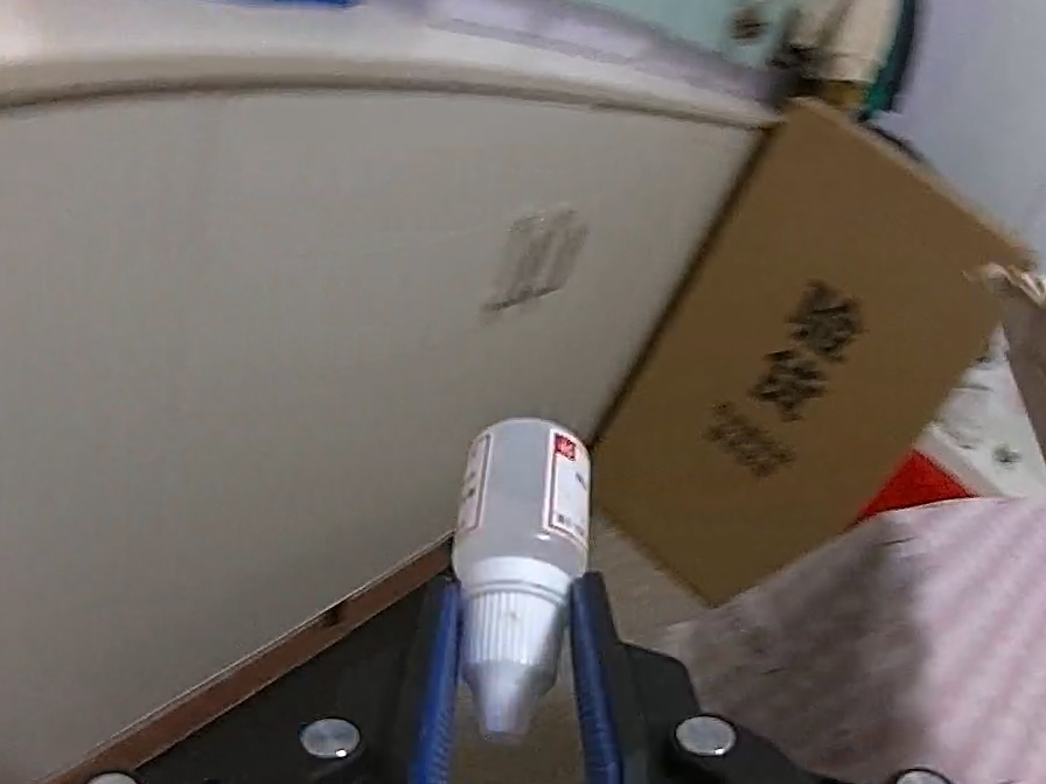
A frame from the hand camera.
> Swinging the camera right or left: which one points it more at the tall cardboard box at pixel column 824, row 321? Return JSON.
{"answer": "right"}
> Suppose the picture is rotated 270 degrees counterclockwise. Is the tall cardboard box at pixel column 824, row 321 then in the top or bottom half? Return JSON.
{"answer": "bottom"}
